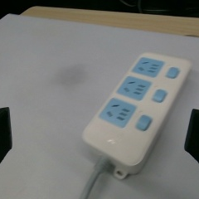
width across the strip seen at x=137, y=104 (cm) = 7.1
